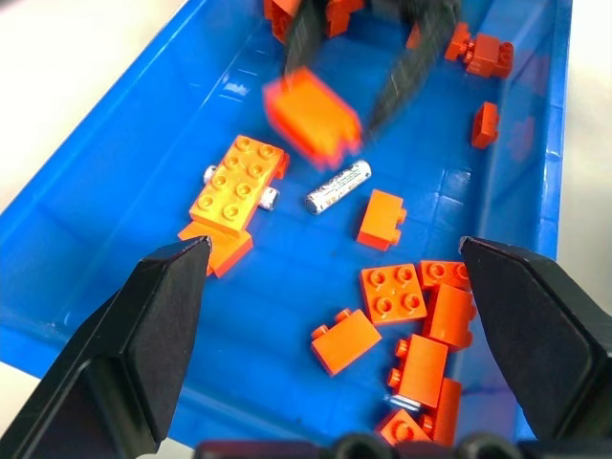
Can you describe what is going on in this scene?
A blue plastic bin on a pale surface holds scattered orange and red toy bricks, along with small silvery cylinders that look like batteries. Black gripper parts reach in from the edges, and a blurry orange brick appears near the dark fingers at the top.
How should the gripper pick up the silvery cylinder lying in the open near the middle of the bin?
Grip across its sides, gently
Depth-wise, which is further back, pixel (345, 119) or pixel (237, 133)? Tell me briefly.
Looking at pixel (345, 119) and pixel (237, 133), the one further back is pixel (237, 133).
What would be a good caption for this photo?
A gripper works over a blue bin of orange toy bricks.
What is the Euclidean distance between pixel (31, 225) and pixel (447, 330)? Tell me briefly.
A straight line from pixel (31, 225) to pixel (447, 330) would be 19.3 cm long.
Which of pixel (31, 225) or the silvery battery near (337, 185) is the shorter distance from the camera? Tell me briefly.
The nearer to the camera, of pixel (31, 225) and the silvery battery near (337, 185), is pixel (31, 225).
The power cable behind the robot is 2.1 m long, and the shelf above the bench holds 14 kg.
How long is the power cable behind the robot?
The power cable is 2.1 m long.
